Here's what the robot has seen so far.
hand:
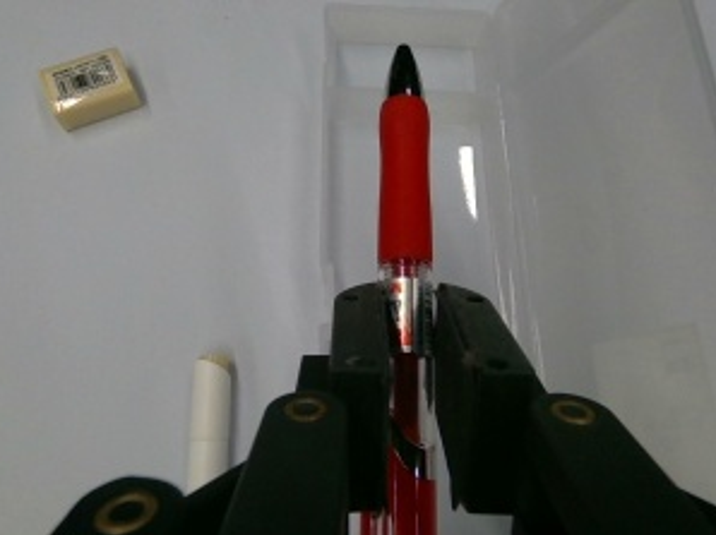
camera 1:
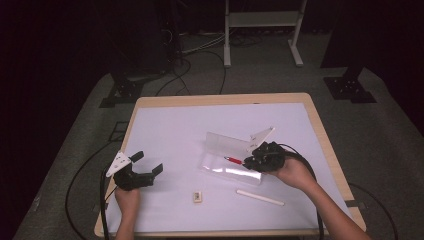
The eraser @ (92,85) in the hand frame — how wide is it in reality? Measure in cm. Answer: 3.3 cm
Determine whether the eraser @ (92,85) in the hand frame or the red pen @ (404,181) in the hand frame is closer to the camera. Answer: the red pen
